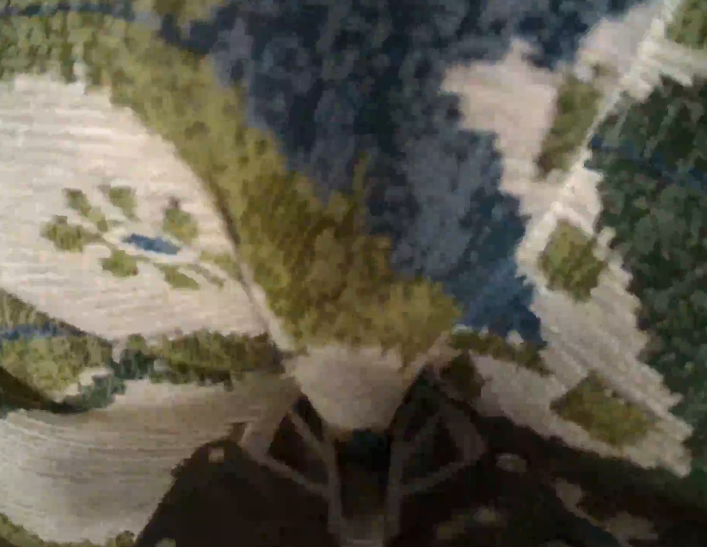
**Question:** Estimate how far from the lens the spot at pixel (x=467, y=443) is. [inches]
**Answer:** The depth is 3.2 in.

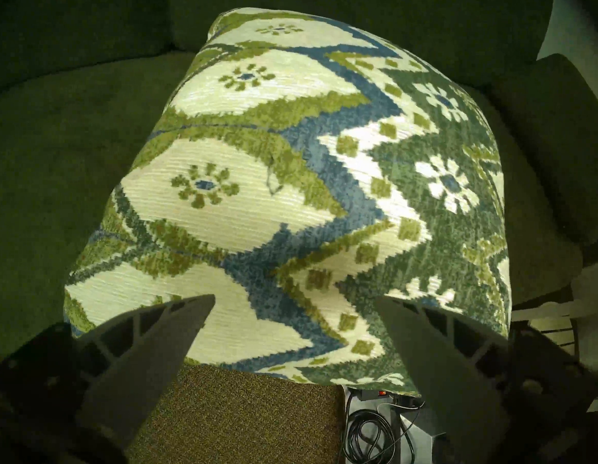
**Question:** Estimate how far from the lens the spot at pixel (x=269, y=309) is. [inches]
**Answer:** The depth is 5.8 in.

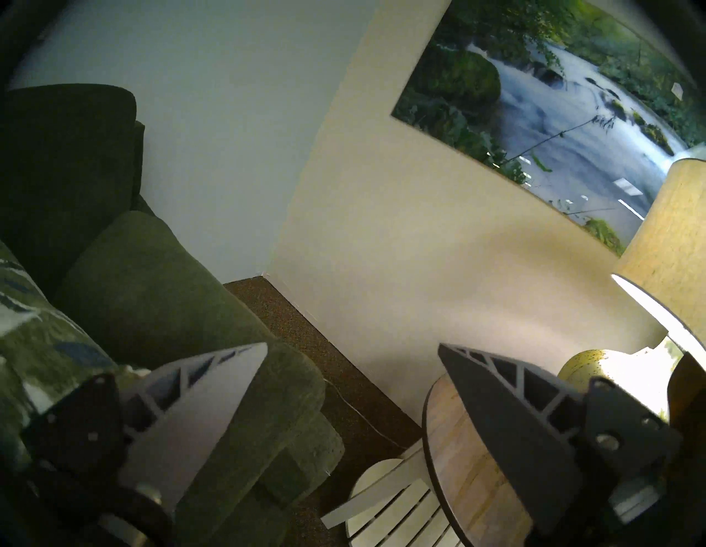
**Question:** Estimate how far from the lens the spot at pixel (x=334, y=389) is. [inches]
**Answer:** The depth is 50.2 in.

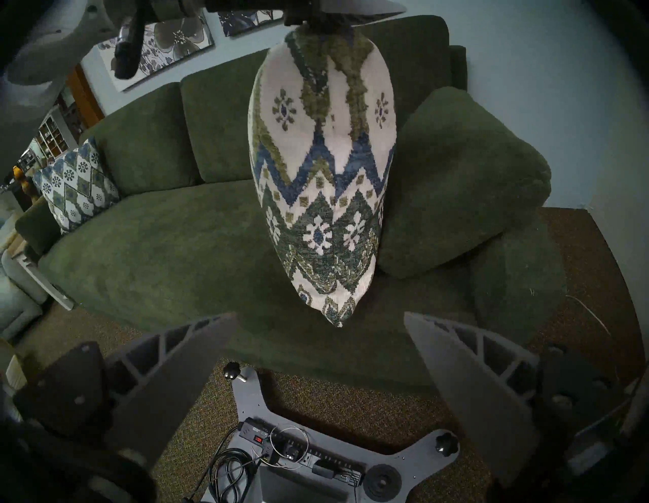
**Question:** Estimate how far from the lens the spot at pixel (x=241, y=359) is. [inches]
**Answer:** The depth is 31.6 in.

